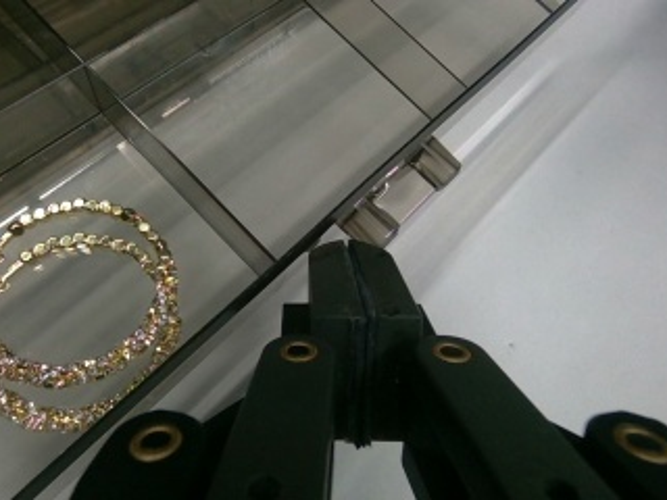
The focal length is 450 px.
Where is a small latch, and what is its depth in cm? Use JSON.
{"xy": [376, 221], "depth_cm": 14.0}
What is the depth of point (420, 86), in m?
0.172
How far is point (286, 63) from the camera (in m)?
0.174
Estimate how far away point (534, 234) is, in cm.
14.8
